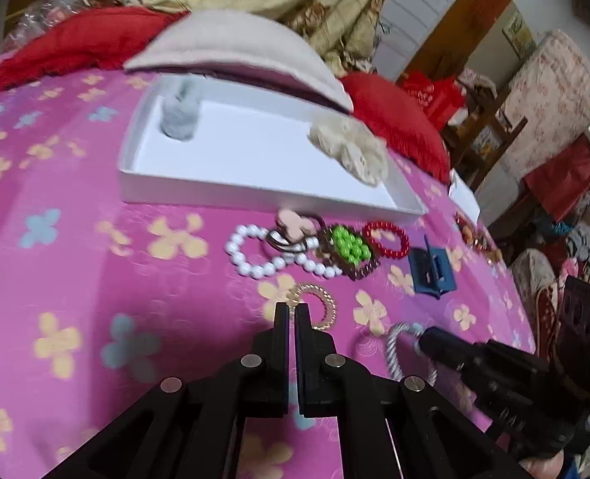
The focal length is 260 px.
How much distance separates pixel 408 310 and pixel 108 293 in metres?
0.26

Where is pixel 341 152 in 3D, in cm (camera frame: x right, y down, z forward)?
(6.3, -11.7, 32.9)

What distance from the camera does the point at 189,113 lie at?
0.22m

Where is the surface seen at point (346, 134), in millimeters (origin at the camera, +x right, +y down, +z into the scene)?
(73, -150, 339)

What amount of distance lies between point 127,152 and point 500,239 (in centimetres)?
212.6

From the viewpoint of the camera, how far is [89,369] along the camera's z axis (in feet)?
0.32

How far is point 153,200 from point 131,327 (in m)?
0.10

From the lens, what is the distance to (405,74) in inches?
43.85

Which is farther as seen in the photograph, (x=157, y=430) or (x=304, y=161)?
(x=304, y=161)

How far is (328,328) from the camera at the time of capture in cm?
18.5

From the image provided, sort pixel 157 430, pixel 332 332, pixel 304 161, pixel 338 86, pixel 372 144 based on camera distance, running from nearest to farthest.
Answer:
pixel 157 430, pixel 332 332, pixel 304 161, pixel 372 144, pixel 338 86

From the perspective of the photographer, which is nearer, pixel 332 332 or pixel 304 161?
pixel 332 332

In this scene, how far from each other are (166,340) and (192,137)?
20.7cm

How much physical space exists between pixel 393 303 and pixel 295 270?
10.6 centimetres

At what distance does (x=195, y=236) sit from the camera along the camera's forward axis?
182mm

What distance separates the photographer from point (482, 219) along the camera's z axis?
1.44m

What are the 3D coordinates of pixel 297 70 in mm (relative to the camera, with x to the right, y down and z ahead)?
(7, -308, 391)

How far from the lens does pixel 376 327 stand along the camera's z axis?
206 millimetres

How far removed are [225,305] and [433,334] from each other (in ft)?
0.49

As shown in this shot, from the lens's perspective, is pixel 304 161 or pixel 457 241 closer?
pixel 304 161

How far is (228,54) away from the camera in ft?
1.09

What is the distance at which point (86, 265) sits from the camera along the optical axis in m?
0.13

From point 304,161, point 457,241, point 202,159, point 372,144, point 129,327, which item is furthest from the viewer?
point 457,241
